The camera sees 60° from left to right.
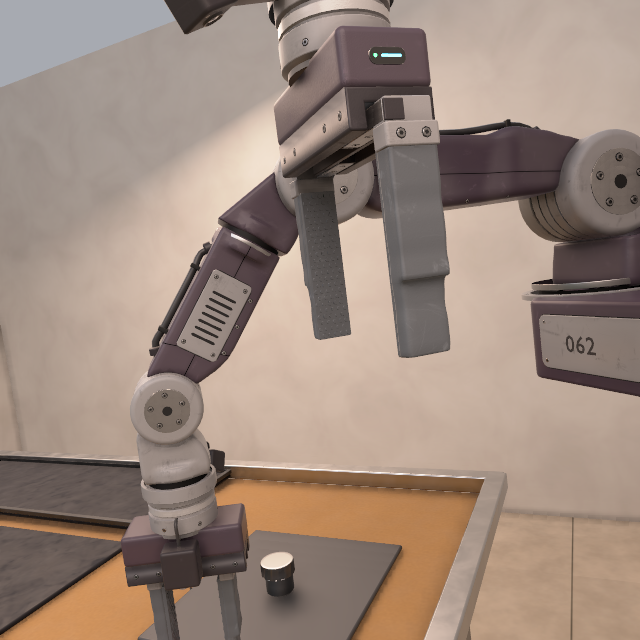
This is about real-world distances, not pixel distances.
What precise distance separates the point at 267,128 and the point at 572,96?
4.942ft

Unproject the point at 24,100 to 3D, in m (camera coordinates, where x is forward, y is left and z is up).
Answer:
(3.730, 1.985, 1.474)

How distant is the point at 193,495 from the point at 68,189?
3671 mm

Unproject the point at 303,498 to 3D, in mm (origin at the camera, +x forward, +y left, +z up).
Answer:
(1232, 37, -396)

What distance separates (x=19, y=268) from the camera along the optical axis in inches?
156.19

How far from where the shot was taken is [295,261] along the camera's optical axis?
9.988 ft

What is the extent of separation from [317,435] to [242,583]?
7.357ft

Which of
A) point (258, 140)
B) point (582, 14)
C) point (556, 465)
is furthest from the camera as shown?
point (258, 140)

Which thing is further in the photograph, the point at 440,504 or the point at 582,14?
the point at 582,14

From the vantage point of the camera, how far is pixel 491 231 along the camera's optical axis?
259.8 cm

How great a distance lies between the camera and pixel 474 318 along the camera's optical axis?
8.804ft

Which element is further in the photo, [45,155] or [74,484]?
[45,155]

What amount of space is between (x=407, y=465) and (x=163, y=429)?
260.0 centimetres

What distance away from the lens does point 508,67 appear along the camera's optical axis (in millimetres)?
2476

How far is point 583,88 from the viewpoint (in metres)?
2.366

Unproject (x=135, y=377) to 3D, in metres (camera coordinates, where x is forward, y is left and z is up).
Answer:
(3.644, 1.211, -0.377)

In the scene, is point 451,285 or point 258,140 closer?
point 451,285

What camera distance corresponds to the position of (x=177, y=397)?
49.0cm

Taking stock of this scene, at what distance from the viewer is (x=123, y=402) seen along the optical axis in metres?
3.718

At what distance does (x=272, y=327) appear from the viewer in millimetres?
3161

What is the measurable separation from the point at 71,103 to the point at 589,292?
3.792m

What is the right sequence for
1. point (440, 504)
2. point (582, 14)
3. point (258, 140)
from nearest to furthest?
point (440, 504) → point (582, 14) → point (258, 140)

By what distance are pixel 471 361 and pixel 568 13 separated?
62.05 inches
